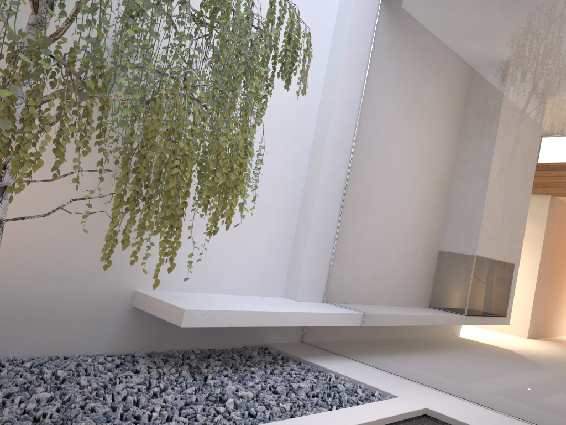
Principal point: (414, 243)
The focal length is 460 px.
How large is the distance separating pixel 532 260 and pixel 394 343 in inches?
48.7

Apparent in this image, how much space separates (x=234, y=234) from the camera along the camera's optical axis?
3.52 m

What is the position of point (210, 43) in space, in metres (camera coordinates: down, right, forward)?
(-0.98, -1.02, 2.29)

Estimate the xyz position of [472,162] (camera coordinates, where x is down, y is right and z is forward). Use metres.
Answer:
(-0.58, 0.41, 3.31)

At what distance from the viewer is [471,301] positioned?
315cm

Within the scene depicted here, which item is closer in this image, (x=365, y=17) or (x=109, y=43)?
(x=109, y=43)

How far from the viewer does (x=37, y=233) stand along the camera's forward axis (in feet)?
8.51

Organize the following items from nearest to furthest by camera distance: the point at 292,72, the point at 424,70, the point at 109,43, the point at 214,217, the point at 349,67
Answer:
1. the point at 214,217
2. the point at 292,72
3. the point at 109,43
4. the point at 424,70
5. the point at 349,67

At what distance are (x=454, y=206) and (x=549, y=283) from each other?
2.97ft

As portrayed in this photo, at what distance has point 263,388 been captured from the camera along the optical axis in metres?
2.76

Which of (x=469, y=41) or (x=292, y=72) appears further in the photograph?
(x=469, y=41)

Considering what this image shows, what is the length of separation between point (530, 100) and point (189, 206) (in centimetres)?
243

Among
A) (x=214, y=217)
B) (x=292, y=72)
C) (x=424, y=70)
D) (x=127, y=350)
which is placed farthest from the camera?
(x=424, y=70)

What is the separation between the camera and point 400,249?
142 inches

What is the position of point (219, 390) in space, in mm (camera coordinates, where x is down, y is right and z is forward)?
(808, -1056, 2558)

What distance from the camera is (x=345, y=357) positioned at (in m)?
3.78

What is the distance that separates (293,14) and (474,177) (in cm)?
156

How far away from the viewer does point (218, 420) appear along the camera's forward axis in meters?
2.17

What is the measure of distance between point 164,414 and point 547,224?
229 cm

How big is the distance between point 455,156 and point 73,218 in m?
2.44

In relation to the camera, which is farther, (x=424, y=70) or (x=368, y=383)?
(x=424, y=70)

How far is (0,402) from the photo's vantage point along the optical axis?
6.51 feet

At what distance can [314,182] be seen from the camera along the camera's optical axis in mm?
3897
